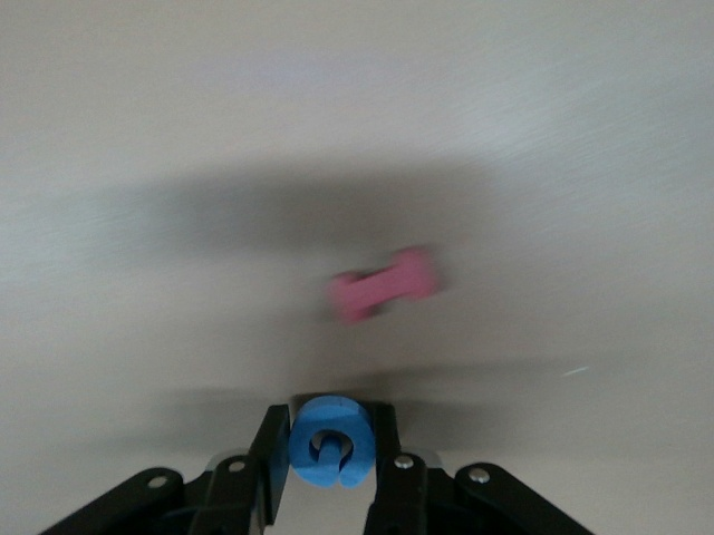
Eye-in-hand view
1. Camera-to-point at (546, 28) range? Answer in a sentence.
From the viewpoint of this photo, the point at (546, 28) is 13.1 cm away.
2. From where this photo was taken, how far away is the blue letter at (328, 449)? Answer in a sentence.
In camera coordinates, the blue letter at (328, 449) has a depth of 15.0 cm.
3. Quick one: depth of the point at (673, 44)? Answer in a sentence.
Relative to the camera, the point at (673, 44) sits at a depth of 12.7 cm.
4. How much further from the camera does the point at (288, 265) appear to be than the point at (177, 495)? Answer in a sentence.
The distance from the camera to the point at (288, 265) exceeds that to the point at (177, 495) by 4.3 cm.
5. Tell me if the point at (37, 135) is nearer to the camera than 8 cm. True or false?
false
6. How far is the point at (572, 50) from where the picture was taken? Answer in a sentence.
In this image, the depth of the point at (572, 50) is roughly 13.1 cm.
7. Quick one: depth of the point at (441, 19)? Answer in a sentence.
The image puts the point at (441, 19) at a depth of 13.3 cm.
